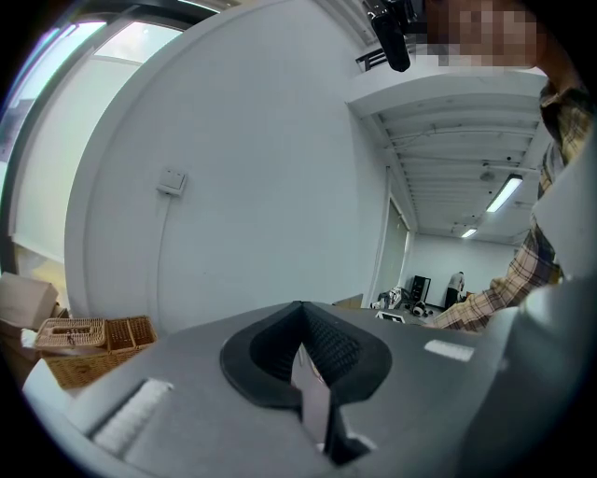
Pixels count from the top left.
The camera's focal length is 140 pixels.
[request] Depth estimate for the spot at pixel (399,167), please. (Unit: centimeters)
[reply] ~168.0 cm
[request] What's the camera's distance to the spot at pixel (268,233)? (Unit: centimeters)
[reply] ~61.4 cm
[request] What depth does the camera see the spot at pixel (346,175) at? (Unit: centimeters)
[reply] ~96.6 cm
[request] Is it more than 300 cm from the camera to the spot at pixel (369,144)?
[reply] no
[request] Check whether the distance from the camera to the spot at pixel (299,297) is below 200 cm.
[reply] yes
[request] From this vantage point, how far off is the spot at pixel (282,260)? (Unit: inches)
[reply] ~26.6 in
